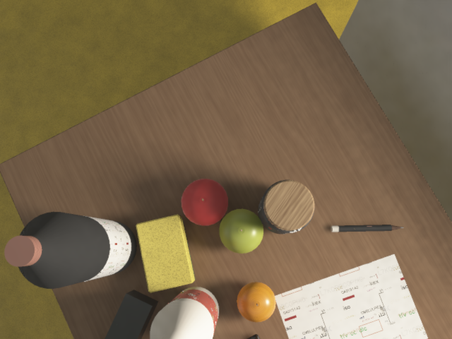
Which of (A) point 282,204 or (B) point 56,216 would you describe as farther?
(A) point 282,204

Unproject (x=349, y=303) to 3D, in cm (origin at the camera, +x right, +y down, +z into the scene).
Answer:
(20.1, 21.7, 70.9)

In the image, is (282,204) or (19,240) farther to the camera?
(282,204)

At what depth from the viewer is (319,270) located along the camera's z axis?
0.718 m

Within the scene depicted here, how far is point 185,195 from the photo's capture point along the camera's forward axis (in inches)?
27.06

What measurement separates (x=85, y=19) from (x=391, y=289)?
4.195 feet

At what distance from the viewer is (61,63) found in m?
1.452

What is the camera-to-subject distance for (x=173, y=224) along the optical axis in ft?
2.296

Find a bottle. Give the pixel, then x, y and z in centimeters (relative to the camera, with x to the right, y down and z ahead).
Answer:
(70, 249), at (-17.0, 8.8, 47.9)

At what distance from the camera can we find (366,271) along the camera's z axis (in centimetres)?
71.6

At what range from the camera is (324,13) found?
1456 mm

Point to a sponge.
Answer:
(165, 253)

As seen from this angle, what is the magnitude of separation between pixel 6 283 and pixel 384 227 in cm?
115.0

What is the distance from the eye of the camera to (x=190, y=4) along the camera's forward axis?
147.5 cm

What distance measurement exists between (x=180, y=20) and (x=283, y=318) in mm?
1091

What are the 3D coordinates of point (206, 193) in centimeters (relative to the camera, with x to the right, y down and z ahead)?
(-3.0, 3.8, 67.5)

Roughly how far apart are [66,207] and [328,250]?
449 mm

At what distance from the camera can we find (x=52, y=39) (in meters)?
1.467

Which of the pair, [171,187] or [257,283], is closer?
[257,283]
